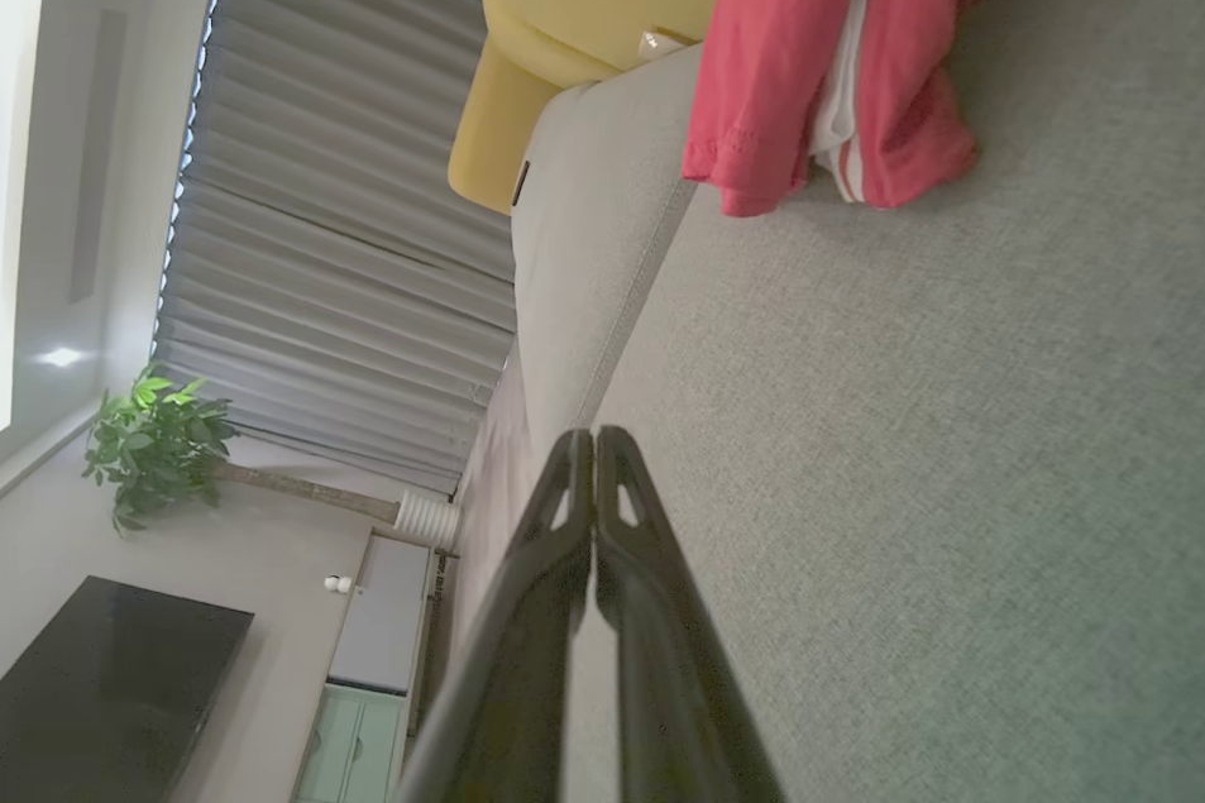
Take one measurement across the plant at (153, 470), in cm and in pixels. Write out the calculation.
True span ~ 77.8 cm
Opposite edges: (139, 529), (174, 383)
Span in the image = sqrt((174 - 139)**2 + (529 - 383)**2) = 150 px
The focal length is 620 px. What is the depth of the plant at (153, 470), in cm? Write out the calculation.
Distance from the camera = focal length * true span / span in the image = 620 * 77.8 / 150 = 321.6 cm
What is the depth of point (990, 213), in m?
0.170
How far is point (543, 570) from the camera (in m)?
0.074
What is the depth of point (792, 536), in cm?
20.3
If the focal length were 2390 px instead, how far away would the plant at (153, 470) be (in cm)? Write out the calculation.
Distance from the camera = focal length * true span / span in the image = 2390 * 77.8 / 150 = 1239.6 cm
